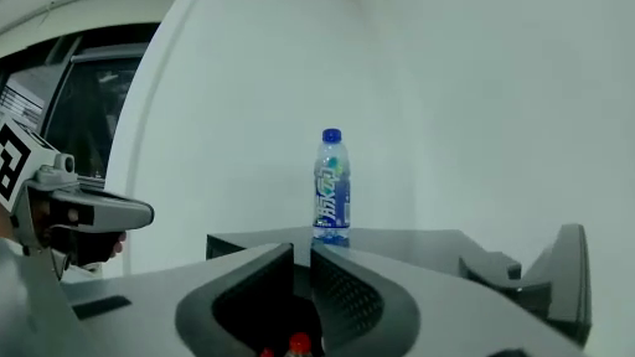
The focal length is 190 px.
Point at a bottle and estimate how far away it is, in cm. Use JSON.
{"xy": [333, 166], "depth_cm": 33.7}
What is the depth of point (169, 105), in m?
0.566
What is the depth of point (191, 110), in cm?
58.1
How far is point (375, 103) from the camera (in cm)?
76.9
